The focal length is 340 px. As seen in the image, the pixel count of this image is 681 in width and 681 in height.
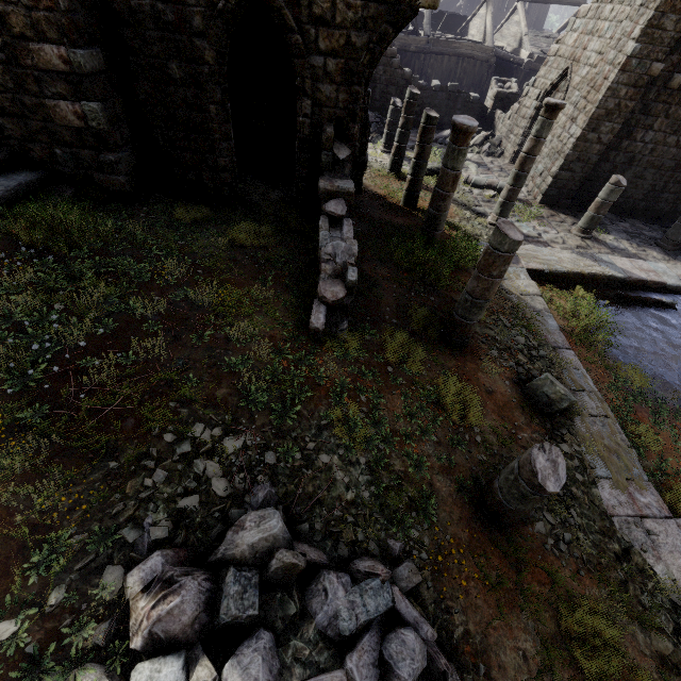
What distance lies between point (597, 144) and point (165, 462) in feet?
57.0

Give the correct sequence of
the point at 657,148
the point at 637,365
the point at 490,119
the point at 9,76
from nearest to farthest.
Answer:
the point at 9,76, the point at 637,365, the point at 657,148, the point at 490,119

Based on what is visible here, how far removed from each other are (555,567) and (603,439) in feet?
9.93

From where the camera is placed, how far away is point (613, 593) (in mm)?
4703

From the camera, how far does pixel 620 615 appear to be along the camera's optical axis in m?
4.46

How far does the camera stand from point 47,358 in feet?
13.7

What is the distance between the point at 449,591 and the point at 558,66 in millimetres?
20379

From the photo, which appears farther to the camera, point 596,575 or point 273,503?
point 596,575

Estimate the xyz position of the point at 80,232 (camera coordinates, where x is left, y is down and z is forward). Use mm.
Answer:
(4552, -1889, 5957)

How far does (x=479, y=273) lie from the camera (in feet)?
19.9

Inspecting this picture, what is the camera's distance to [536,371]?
740 centimetres

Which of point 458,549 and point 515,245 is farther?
point 515,245

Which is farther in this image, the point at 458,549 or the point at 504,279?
the point at 504,279

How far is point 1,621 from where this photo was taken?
106 inches

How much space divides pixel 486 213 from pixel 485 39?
20515 mm

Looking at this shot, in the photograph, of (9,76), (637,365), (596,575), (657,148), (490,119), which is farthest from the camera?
(490,119)

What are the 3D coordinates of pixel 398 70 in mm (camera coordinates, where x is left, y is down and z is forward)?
(-3297, -15336, 19359)

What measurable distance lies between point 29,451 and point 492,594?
5.44m

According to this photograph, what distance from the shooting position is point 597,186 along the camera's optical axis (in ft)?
47.7

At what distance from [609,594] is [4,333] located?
8.67 metres

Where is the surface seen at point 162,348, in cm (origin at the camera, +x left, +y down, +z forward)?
(251, 11, 479)

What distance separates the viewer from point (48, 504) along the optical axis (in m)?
3.17

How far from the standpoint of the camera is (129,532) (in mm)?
3316
